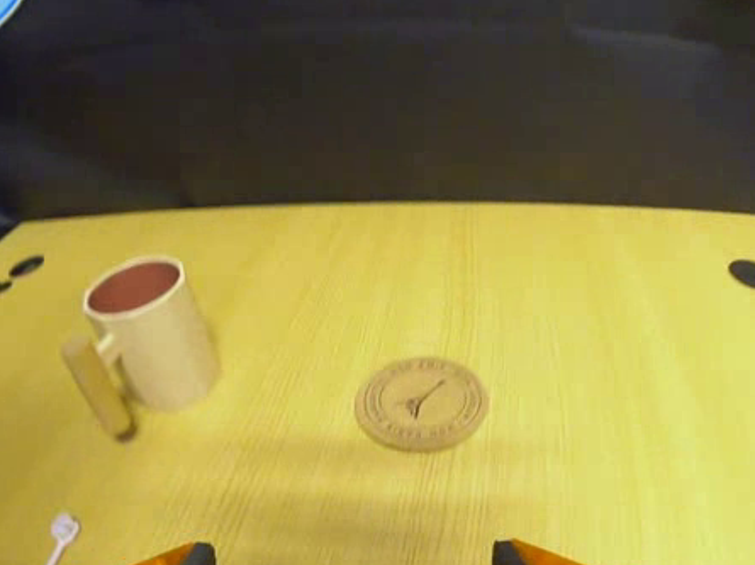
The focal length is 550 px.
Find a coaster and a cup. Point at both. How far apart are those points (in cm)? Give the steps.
Coaster: at (423, 401), depth ≈ 37.3 cm
Cup: at (150, 336), depth ≈ 35.1 cm
Gap in the image plane ≈ 19.2 cm
Depth gap = 37.3 - 35.1 = 2.2 cm
Distance = sqrt(gap in the image plane^2 + depth gap^2) = sqrt(19.2^2 + 2.2^2) = 19.3 cm
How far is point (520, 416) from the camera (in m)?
0.350
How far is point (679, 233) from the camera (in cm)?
51.1
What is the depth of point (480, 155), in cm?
55.0
